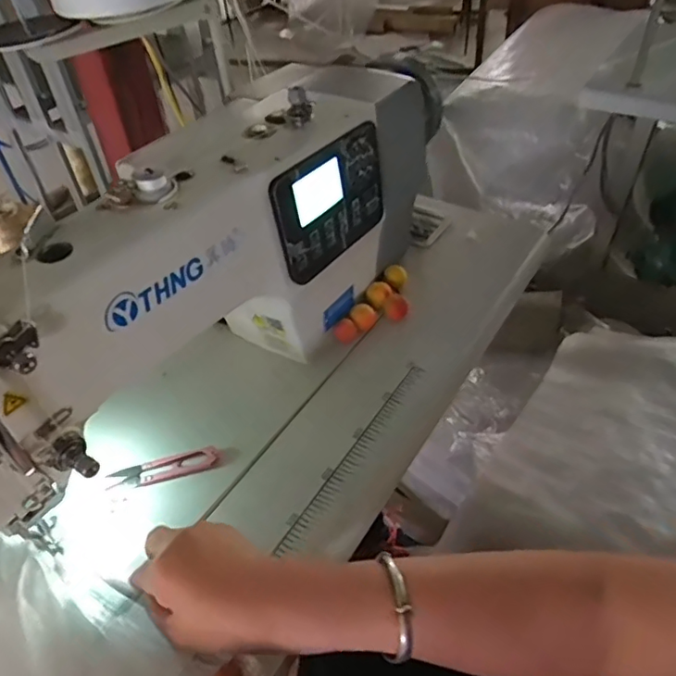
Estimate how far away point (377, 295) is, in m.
0.62
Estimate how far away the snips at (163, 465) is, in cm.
49.4
